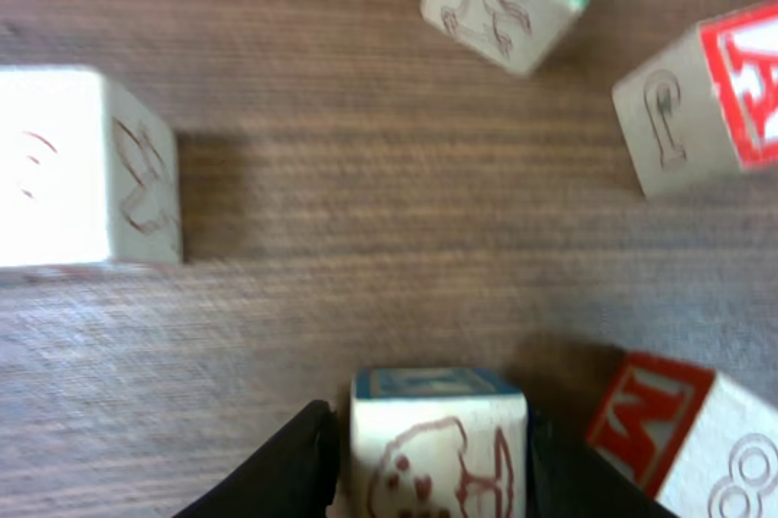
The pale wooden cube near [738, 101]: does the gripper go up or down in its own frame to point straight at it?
Up
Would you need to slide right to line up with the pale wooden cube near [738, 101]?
Yes
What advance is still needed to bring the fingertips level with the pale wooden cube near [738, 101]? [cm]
2.1 cm
